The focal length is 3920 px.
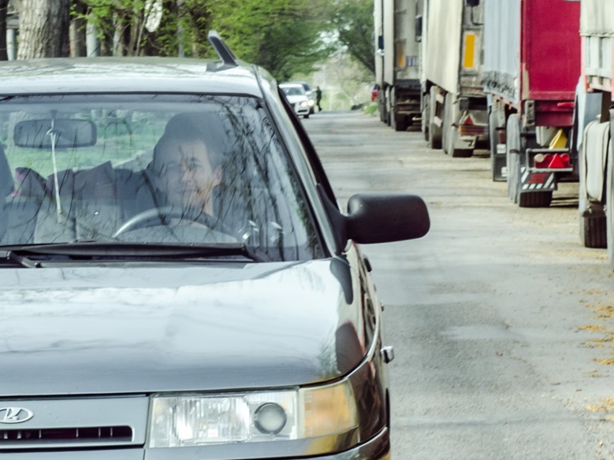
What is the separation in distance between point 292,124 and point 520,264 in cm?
1915

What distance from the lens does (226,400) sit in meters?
8.36

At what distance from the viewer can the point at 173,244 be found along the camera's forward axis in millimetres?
10018

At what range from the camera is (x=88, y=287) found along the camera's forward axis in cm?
931

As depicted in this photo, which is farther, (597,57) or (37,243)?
(597,57)

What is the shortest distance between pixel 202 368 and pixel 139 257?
1.53 meters

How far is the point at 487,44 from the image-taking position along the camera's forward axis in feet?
155

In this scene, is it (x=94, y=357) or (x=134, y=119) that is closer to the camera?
(x=94, y=357)

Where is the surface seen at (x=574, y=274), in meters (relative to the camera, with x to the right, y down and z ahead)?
(1.95, 0.33, 28.78)

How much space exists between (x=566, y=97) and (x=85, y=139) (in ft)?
92.4

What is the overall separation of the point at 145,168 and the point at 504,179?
4178 centimetres

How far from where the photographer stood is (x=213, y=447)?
831 centimetres

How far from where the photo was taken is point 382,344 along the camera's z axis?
9981 mm

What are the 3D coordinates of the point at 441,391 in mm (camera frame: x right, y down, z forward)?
(614, 735, 17922)

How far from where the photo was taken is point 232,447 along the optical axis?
27.3ft

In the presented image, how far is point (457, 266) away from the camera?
1189 inches

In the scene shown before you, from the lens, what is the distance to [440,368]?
19441mm

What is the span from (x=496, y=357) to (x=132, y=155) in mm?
9702

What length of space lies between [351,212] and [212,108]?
1.65 ft

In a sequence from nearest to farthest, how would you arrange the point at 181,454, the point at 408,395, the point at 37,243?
1. the point at 181,454
2. the point at 37,243
3. the point at 408,395

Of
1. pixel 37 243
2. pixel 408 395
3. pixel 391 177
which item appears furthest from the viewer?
pixel 391 177

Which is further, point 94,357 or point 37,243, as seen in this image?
point 37,243

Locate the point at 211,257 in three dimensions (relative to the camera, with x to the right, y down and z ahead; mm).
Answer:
(-241, 69, 9928)
